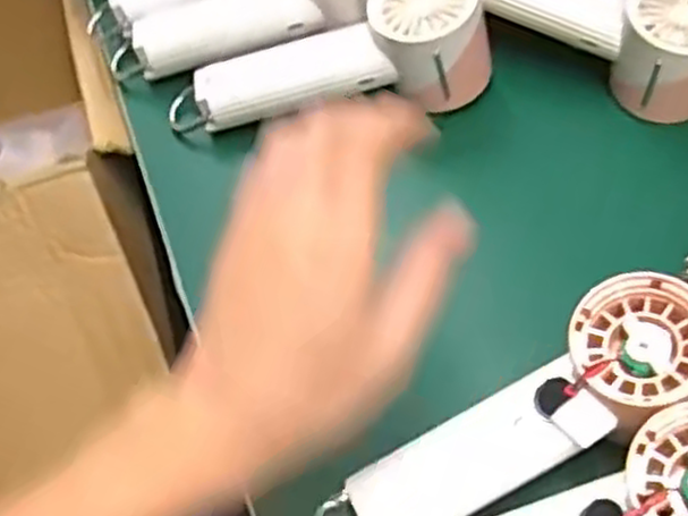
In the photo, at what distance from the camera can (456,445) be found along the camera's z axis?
0.366m

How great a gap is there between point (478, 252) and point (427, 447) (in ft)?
0.641

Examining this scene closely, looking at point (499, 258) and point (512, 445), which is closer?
point (512, 445)

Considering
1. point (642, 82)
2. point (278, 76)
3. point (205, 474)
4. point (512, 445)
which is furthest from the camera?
point (278, 76)

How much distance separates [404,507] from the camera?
36.0 cm

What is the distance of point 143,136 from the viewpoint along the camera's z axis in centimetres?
54.5

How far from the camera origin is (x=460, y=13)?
1.563 feet

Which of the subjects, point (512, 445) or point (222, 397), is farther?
point (512, 445)

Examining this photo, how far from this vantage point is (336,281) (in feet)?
1.067

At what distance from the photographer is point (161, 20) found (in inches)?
22.31

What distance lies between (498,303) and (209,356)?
0.256 metres

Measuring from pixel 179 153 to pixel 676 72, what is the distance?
29.6cm

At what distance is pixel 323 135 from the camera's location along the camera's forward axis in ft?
1.122

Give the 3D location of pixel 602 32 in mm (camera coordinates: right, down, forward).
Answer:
(149, -129, 480)

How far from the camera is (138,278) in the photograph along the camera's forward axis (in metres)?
0.568

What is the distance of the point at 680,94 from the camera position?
0.473 m

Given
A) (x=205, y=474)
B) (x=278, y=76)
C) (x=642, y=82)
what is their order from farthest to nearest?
(x=278, y=76) > (x=642, y=82) > (x=205, y=474)

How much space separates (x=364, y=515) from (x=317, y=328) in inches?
3.71

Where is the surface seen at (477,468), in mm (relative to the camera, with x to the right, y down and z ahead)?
(59, 92, 360)

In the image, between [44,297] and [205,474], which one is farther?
[44,297]

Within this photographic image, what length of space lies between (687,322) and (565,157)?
19.0 cm

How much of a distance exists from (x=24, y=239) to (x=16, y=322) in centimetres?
6.2

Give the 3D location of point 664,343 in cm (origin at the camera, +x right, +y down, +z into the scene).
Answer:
(14.0, 3.7, 35.2)
